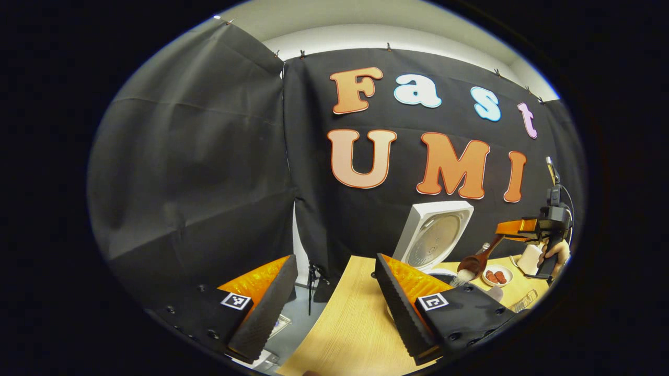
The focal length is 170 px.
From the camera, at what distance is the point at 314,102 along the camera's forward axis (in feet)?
2.646

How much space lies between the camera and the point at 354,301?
0.451m

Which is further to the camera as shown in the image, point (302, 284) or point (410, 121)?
point (302, 284)

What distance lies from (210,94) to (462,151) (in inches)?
41.77

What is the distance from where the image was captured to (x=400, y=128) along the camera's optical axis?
66.7 cm

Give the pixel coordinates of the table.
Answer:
(350, 324)

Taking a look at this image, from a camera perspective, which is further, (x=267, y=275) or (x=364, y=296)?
(x=364, y=296)

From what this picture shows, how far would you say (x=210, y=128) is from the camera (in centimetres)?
41.4

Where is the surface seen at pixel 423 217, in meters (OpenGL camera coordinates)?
(0.179, -0.065, -0.299)

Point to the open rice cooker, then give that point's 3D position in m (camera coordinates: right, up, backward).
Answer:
(433,241), at (0.251, -0.150, -0.356)

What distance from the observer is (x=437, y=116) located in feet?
1.946

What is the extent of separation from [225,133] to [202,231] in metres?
0.395

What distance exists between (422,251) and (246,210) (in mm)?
617

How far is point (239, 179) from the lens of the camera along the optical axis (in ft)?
1.842

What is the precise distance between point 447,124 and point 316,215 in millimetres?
896

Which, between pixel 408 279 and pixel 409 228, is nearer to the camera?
pixel 408 279

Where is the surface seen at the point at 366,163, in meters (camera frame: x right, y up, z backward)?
(0.146, 0.139, -0.765)

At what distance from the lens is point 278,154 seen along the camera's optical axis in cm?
81.5

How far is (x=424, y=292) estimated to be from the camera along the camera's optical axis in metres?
0.074
